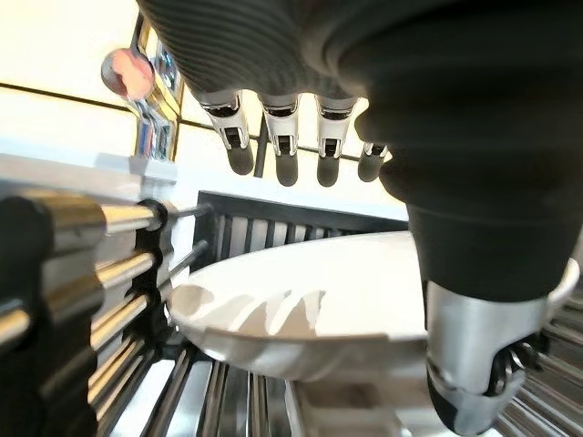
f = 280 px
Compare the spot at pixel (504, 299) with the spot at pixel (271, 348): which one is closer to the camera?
the spot at pixel (504, 299)

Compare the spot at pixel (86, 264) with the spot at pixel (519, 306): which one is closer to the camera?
the spot at pixel (519, 306)

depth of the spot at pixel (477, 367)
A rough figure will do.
3 inches

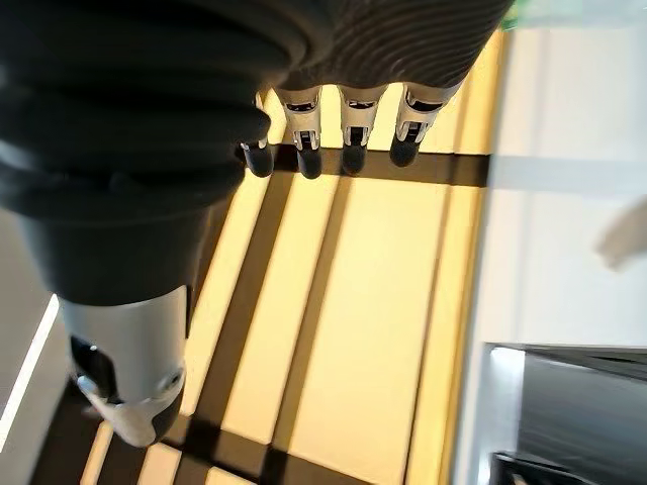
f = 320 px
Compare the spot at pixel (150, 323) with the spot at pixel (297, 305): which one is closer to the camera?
the spot at pixel (150, 323)

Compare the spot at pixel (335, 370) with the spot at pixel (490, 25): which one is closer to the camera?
the spot at pixel (490, 25)

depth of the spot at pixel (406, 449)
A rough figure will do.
22 inches

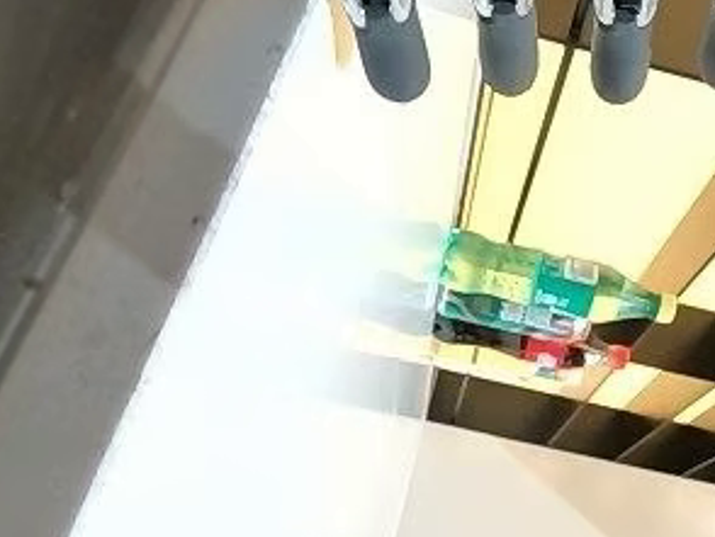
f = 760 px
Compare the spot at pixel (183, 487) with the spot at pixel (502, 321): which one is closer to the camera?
the spot at pixel (183, 487)

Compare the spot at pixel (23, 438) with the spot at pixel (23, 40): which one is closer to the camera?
the spot at pixel (23, 438)

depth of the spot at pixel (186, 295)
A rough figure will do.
4 inches

